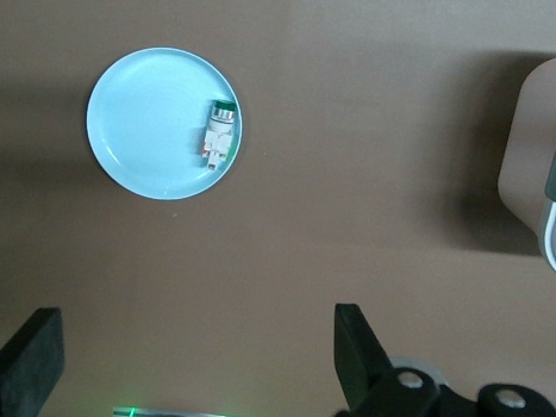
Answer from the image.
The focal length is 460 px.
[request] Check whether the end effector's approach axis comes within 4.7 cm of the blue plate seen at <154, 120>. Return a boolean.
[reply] false
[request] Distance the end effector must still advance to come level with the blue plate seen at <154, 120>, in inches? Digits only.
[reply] 15.9
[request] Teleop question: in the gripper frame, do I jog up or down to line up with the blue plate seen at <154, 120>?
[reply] up
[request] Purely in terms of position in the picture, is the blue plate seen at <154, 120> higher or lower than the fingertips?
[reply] higher
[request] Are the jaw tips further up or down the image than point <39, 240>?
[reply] down
